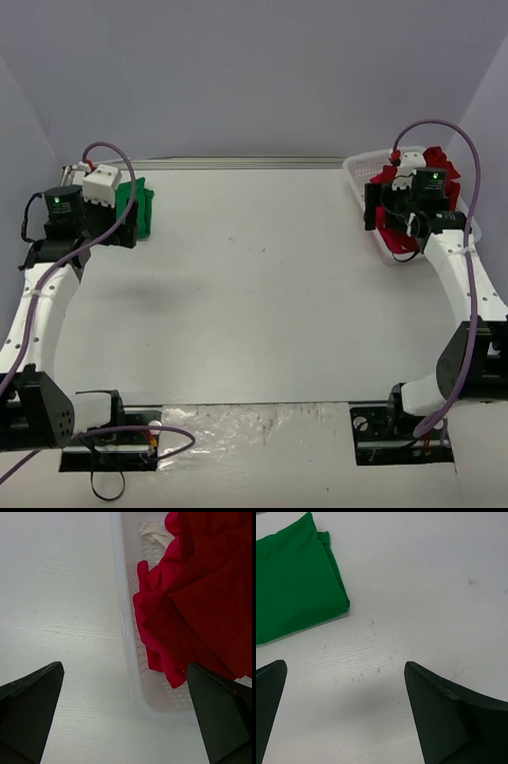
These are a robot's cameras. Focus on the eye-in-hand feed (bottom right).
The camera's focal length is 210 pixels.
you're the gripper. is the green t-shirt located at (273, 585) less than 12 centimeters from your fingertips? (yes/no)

no

